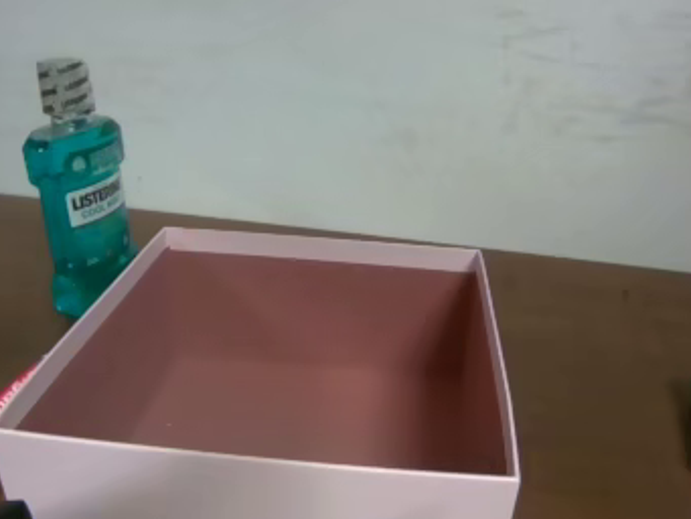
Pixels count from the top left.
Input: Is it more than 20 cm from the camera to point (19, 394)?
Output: yes
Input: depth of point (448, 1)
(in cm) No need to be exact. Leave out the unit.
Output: 54
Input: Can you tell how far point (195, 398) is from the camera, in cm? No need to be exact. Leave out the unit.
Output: 40
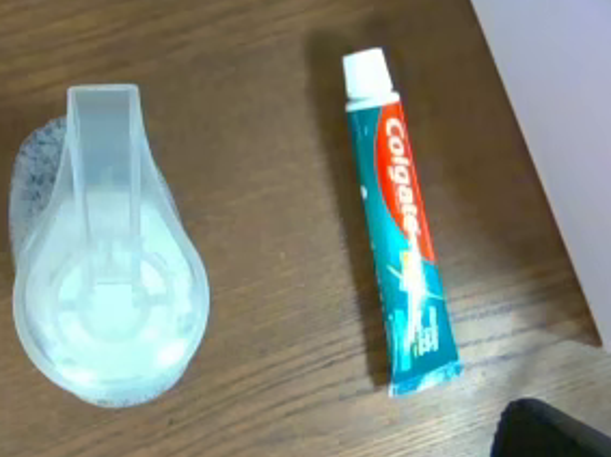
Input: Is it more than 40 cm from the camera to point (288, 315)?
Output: no
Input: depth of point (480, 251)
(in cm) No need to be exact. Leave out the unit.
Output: 33
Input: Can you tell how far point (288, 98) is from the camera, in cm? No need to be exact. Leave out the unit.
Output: 30
